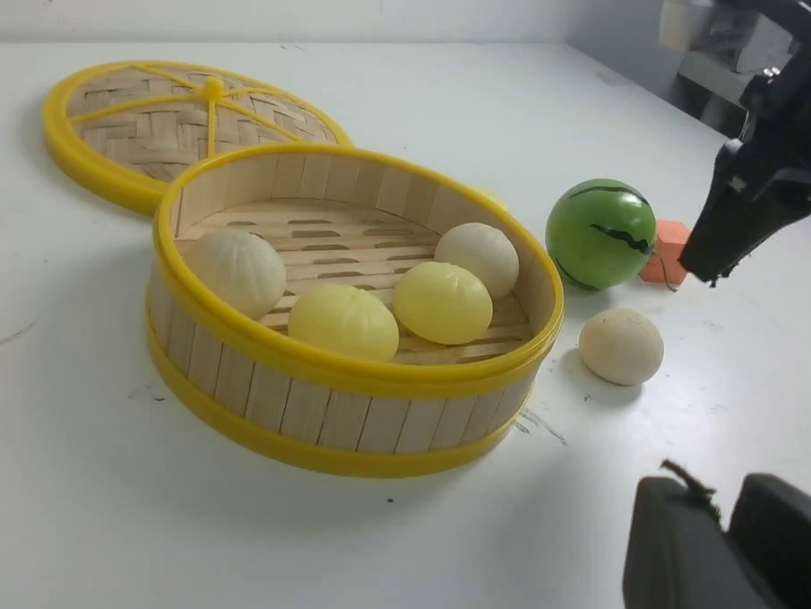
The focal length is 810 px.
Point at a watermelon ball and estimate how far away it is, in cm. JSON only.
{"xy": [599, 235], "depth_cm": 54.3}
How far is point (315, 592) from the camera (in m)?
0.331
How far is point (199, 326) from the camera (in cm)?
36.5
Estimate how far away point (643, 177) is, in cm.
79.6
